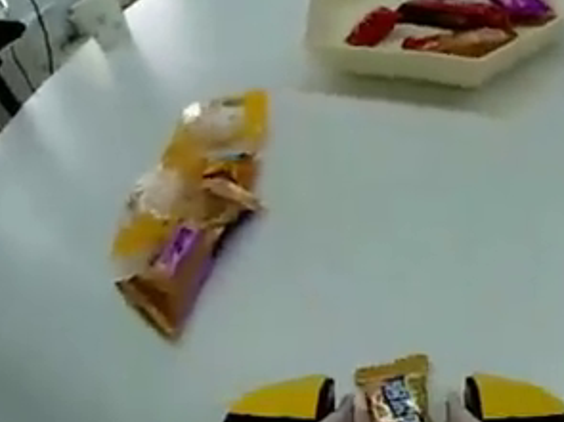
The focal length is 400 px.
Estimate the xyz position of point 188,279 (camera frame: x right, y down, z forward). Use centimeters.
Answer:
(-4.5, 3.2, 18.4)

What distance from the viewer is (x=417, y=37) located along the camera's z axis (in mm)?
255

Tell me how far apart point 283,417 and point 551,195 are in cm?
14.9

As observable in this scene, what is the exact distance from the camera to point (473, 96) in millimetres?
208

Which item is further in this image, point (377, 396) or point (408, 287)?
point (408, 287)

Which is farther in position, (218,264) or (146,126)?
(146,126)

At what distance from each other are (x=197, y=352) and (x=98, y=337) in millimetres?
69

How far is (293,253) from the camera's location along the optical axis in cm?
18.5

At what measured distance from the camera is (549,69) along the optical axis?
7.92 inches

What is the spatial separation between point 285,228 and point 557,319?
127mm

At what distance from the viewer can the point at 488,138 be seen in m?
0.185

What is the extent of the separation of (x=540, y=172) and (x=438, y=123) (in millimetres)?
64

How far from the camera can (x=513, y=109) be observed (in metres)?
0.191

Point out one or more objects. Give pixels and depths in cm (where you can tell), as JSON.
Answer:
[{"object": "shallow cream tray", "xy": [337, 42]}, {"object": "small orange-wrapped candy bar", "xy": [398, 417], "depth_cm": 11.3}]

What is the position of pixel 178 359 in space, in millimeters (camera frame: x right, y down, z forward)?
(-50, 66, 172)

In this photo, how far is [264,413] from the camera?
0.084m

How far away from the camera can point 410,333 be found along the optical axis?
0.142 meters

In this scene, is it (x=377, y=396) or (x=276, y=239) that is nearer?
(x=377, y=396)
